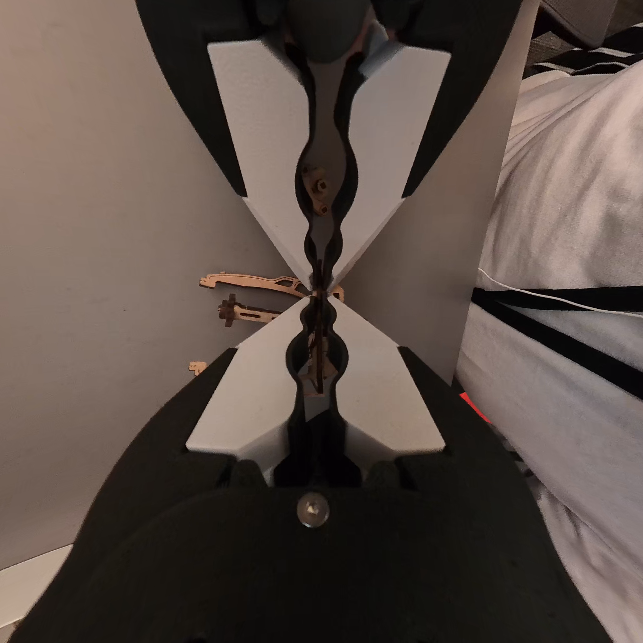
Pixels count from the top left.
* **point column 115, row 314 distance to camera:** 147mm
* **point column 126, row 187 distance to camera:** 129mm
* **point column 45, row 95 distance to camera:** 108mm
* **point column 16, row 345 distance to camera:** 134mm
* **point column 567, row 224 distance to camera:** 187mm
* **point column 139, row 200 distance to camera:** 133mm
